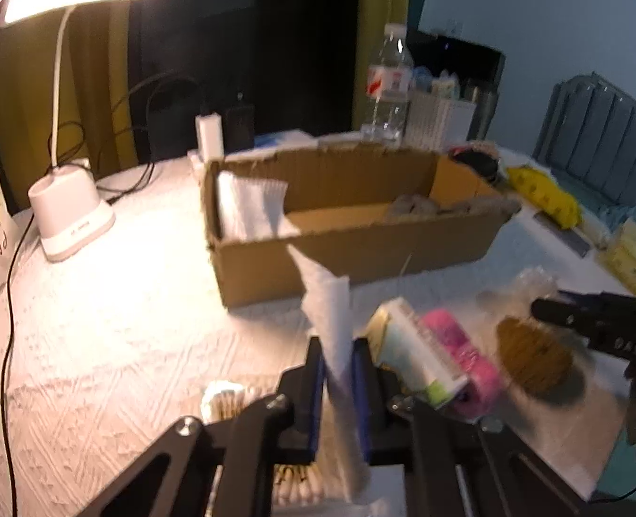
distance from the spot at column 571, row 393 to the white tissue at column 331, row 314: 9 in
the white tissue at column 331, row 314 distance to camera: 4 in
real distance the spot at column 406, row 211 to the spot at column 512, row 210: 5 in
distance camera to the spot at column 385, row 320: 6 in
